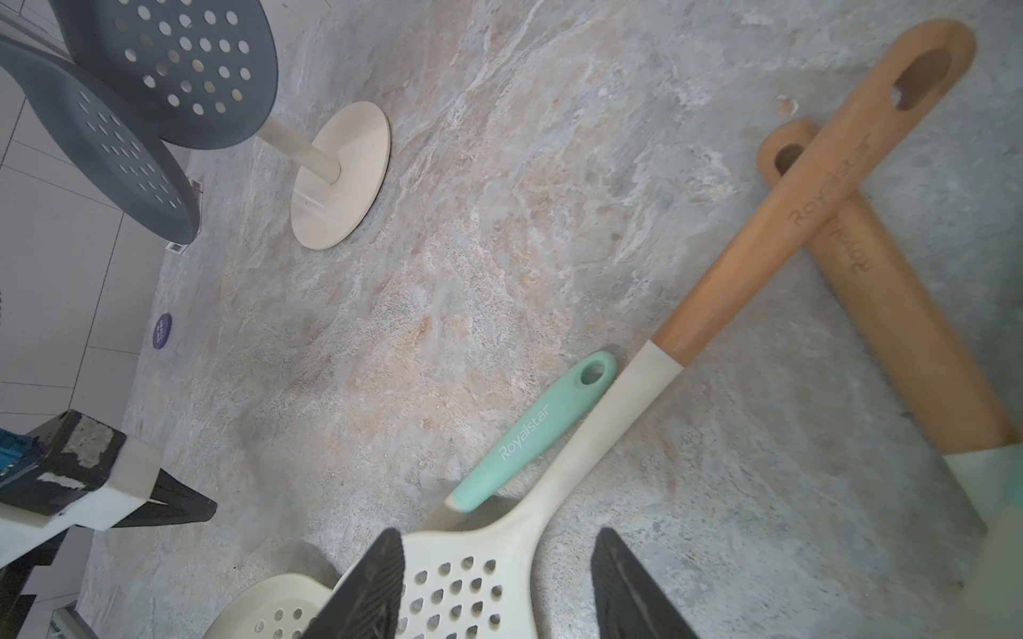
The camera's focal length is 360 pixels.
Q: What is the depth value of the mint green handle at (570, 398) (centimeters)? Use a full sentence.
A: The distance between the camera and the mint green handle at (570, 398) comes out to 18.5 cm.
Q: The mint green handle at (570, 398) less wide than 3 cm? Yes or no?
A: yes
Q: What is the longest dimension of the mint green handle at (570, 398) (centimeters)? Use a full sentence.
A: The real-world length of the mint green handle at (570, 398) comes to approximately 12.1 cm.
